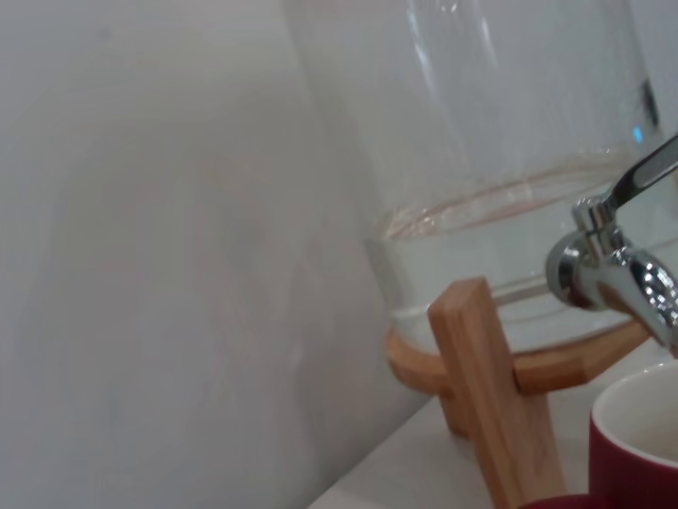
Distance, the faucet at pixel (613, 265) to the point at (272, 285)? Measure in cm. 23.1
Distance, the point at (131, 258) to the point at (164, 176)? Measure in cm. 5.1
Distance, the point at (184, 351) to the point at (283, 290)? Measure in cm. 8.1
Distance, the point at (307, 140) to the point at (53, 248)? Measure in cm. 18.9
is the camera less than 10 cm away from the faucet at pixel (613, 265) No.
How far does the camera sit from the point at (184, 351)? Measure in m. 0.368
